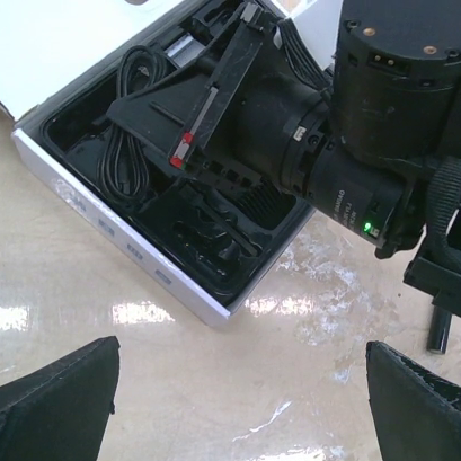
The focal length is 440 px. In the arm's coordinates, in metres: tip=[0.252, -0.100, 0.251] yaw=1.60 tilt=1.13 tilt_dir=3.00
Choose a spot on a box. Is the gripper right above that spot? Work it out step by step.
Box: at (34, 53)
Spot straight below the gripper: (151, 372)
Error right in the picture ≈ -0.109 m
Error up in the picture ≈ 0.229 m
Picture right, in the arm's axes = (cos(yaw), sin(yaw)) = (cos(1.60), sin(1.60)) = (-0.029, 1.000)
Picture up, in the arm's axes = (-sin(yaw), cos(yaw)) = (-1.000, -0.029)
Move = error right × picture right + error up × picture up = -0.109 × (-0.029, 1.000) + 0.229 × (-1.000, -0.029) = (-0.226, -0.116) m
New position = tip + move = (0.252, -0.100) + (-0.226, -0.116) = (0.026, -0.216) m
Distance to move = √((-0.226)² + (-0.116)²) = 0.254 m
Lined up (within 0.02 m)? 0.254 ≥ 0.02, so no
